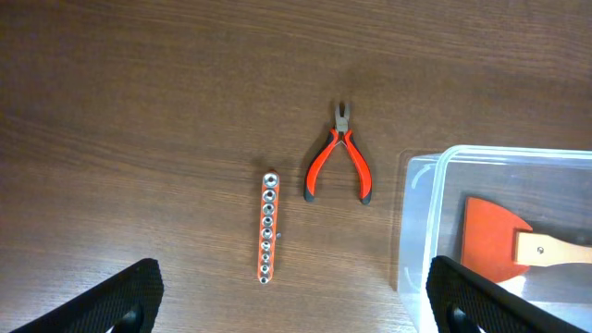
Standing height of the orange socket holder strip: 0.8 inches.
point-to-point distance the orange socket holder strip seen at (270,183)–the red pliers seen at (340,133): 3.6 inches.
